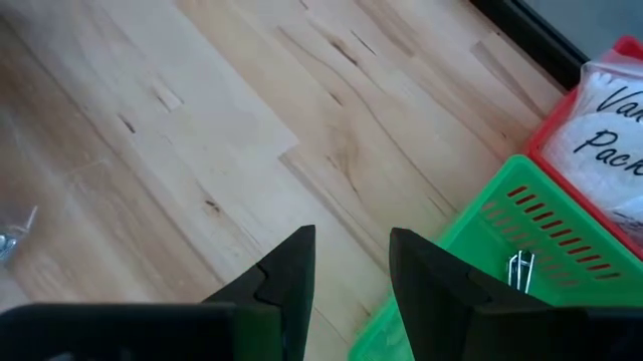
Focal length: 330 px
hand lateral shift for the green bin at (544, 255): Right by 13.6 centimetres.
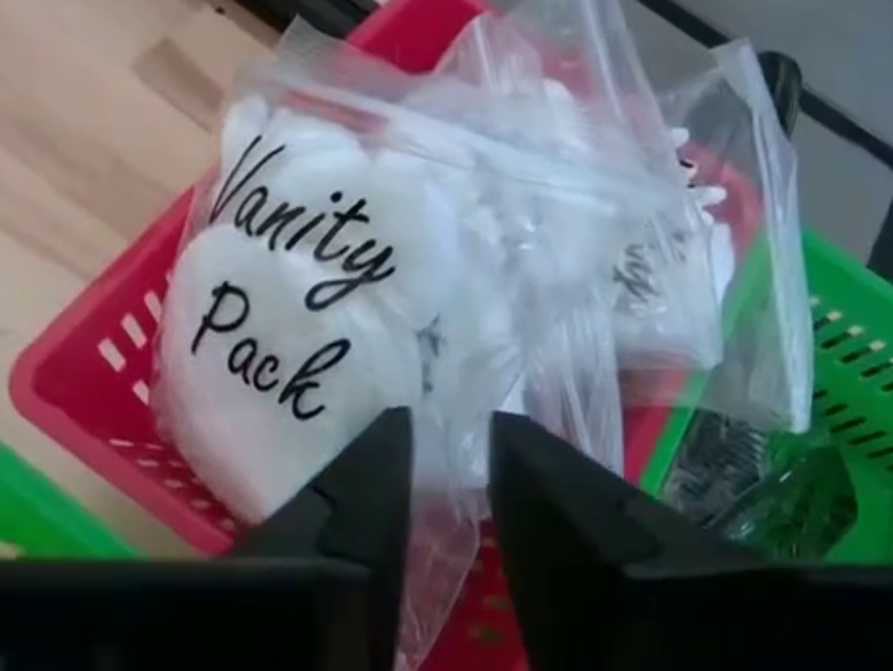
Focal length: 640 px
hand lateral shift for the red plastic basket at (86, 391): Left by 7.1 centimetres.
